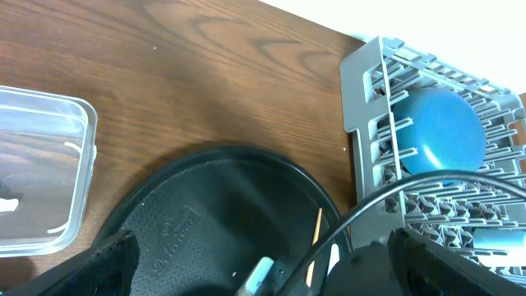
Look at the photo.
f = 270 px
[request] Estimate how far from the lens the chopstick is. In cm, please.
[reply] 42.3
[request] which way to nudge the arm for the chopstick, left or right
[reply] right
